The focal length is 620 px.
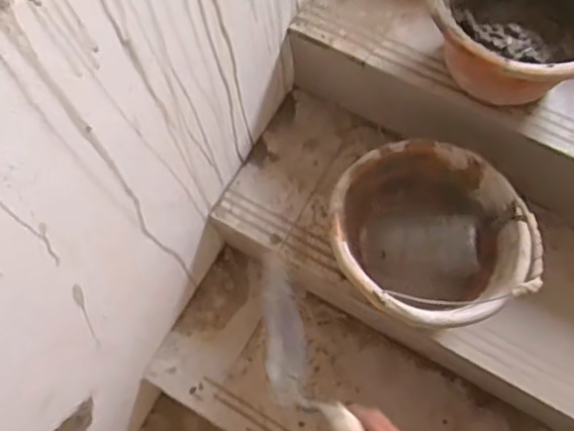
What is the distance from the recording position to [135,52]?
1.946 ft

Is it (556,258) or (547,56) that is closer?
(547,56)

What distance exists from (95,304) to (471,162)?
20.92 inches

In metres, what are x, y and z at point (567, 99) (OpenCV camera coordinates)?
(0.392, -0.163, 0.853)

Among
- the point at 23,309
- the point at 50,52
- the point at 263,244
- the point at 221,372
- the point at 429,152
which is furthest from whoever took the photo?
the point at 221,372

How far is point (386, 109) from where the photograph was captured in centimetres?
100.7

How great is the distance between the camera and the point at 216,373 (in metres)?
1.124

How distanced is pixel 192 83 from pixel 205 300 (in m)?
0.513

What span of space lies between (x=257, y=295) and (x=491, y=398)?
0.428m

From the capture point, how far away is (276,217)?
1017mm

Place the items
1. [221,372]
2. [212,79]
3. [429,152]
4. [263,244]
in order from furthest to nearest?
[221,372]
[263,244]
[429,152]
[212,79]

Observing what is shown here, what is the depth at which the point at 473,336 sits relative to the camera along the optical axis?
935 millimetres

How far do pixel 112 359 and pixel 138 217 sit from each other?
28.4 cm

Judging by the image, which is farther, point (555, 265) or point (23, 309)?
point (555, 265)

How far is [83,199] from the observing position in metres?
0.651

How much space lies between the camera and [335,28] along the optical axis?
914 millimetres

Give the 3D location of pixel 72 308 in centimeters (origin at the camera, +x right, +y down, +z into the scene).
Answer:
(-25.7, 11.0, 74.9)

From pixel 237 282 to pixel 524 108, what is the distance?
22.52 inches

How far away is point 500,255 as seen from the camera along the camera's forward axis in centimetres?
84.5

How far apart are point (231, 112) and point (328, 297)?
429 mm

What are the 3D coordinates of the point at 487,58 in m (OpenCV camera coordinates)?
(0.233, -0.183, 0.706)

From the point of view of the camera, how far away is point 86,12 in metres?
0.501

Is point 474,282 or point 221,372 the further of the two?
point 221,372
